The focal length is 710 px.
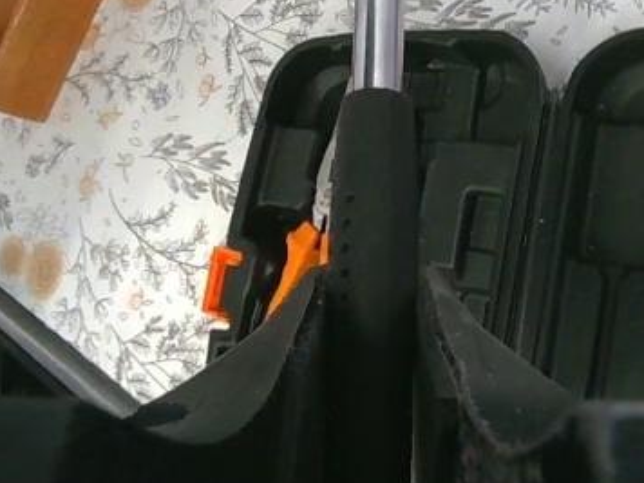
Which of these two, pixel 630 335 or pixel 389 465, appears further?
pixel 630 335

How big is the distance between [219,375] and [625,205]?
211 mm

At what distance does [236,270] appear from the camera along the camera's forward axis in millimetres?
345

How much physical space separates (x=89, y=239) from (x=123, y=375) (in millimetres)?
92

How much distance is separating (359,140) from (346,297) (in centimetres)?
2.9

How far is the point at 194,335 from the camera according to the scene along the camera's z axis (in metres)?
0.402

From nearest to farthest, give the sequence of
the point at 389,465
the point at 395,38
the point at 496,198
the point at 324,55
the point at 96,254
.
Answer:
the point at 389,465 < the point at 395,38 < the point at 496,198 < the point at 324,55 < the point at 96,254

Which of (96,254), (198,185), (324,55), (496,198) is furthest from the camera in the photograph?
(96,254)

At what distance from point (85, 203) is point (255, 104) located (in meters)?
0.150

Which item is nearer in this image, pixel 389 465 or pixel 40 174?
pixel 389 465

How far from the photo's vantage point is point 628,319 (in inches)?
9.66

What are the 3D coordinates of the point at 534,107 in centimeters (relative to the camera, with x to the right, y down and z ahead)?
(8.2, -5.1, 26.4)

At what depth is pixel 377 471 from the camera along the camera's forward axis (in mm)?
111

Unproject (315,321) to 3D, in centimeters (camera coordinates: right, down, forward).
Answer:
(-0.1, 1.3, 11.5)

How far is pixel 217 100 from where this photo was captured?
0.412 meters

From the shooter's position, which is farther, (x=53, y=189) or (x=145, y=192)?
(x=53, y=189)

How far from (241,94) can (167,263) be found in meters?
0.107

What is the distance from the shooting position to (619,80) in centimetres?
26.5

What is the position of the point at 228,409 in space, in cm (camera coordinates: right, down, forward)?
(-1.0, 1.8, 7.8)

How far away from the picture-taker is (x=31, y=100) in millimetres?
493

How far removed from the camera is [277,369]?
0.091 metres

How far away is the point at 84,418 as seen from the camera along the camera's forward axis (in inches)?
1.46

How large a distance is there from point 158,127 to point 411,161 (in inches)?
13.21
